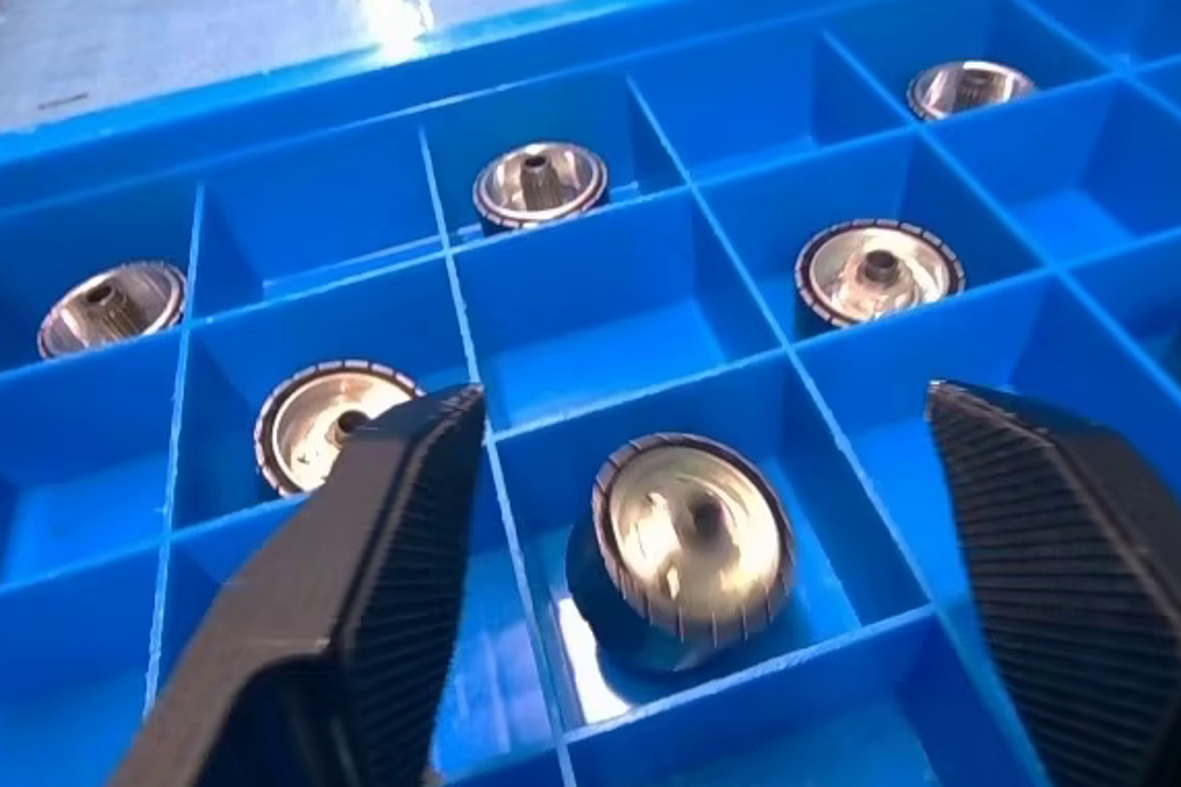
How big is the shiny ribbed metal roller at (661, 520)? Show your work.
Physical size ≈ 3.7 cm
Opposite edges: (624, 446), (724, 647)
Size in the image = √((724 − 624)² + (647 − 446)²) = 225 px
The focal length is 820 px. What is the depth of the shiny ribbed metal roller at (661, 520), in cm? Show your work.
Depth = focal length × physical size ÷ size in the image = 820 × 3.7 ÷ 225 = 13.5 cm
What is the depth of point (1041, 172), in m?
0.21
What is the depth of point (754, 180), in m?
0.18
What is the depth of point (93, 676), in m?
0.15
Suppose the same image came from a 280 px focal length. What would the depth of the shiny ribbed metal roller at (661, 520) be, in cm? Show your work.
Depth = focal length × physical size ÷ size in the image = 280 × 3.7 ÷ 225 = 4.6 cm
